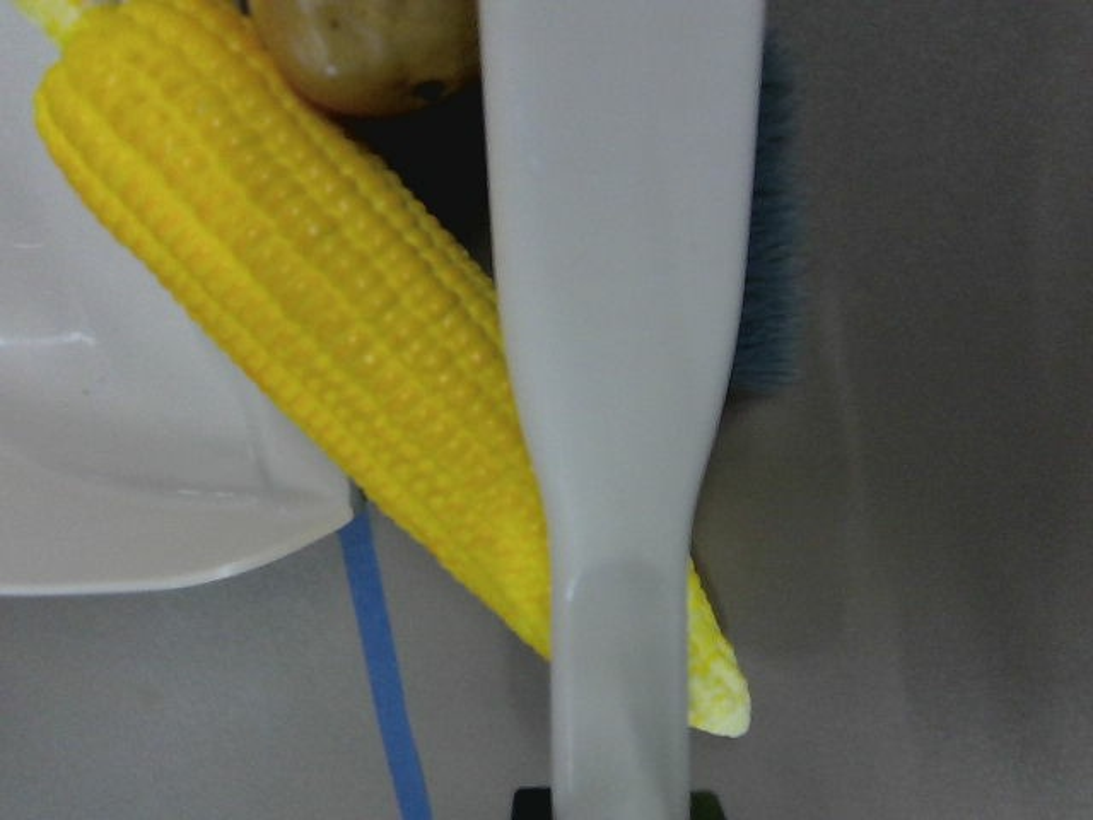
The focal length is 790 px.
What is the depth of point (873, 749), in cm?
18.0
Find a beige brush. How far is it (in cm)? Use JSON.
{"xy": [622, 255], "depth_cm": 11.8}
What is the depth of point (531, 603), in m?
0.154
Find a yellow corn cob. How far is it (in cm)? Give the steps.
Pixel: (306, 323)
Endpoints: (257, 385), (432, 219)
Apparent size = √((432 − 257)² + (385 − 219)²) = 241 px
Physical size ≈ 4.6 cm
Distance = focal length × physical size / apparent size = 790 × 4.6 / 241 = 15.1 cm
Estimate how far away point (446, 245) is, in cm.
15.0
